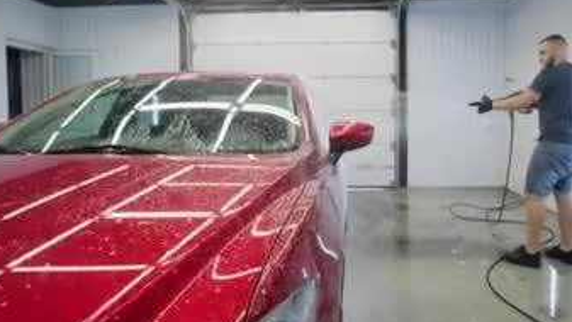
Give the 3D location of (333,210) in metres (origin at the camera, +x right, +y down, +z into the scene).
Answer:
(0.16, 0.16, 1.36)

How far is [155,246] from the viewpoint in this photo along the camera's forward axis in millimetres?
727

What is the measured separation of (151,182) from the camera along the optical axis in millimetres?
1086

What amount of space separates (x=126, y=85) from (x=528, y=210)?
264cm

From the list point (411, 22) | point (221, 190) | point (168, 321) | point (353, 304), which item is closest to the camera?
point (168, 321)

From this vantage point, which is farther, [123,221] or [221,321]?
[123,221]

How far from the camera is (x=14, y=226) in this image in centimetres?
81

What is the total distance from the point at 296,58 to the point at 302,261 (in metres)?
5.76

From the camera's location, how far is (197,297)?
2.04 feet

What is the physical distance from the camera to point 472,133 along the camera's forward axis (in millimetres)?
5961

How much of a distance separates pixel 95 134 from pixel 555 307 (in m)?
2.48

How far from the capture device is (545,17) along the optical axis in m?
4.59

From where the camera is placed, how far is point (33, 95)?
23.1 ft

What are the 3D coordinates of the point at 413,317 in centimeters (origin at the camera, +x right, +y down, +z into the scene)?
(69, 84, 227)

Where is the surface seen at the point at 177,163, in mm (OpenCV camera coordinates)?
(-309, 3, 1273)

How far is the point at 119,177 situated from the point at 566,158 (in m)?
2.83

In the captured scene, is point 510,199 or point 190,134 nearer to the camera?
point 190,134

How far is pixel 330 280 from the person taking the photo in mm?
914

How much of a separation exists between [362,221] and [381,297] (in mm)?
1859

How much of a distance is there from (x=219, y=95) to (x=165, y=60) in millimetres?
5275

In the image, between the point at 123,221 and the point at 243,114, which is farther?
the point at 243,114

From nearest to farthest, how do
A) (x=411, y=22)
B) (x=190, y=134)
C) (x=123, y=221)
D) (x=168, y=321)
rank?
(x=168, y=321) < (x=123, y=221) < (x=190, y=134) < (x=411, y=22)

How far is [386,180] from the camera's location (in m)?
6.25
